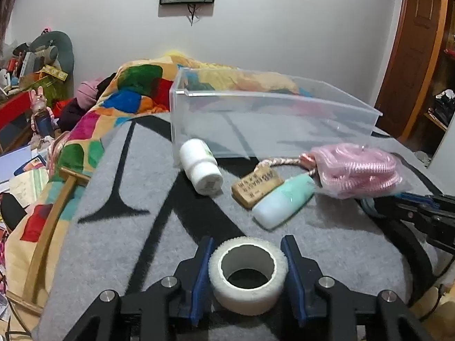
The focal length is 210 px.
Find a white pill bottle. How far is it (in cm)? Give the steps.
Location: (201, 165)
Endpoints: (187, 176), (215, 160)
Apparent size = sqrt((215 - 187)**2 + (176 - 160)**2) = 32 px
Actual size ~ 2.8 cm
Distance from the camera = focal length * actual size / apparent size = 210 * 2.8 / 32 = 18.4 cm
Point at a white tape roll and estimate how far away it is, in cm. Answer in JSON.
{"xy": [248, 278], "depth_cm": 12.0}
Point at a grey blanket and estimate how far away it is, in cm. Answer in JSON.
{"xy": [127, 242], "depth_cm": 13.0}
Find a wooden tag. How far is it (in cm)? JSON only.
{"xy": [257, 188], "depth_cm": 17.4}
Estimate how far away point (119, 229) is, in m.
0.136
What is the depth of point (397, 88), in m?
1.649
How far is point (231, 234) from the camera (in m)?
0.149
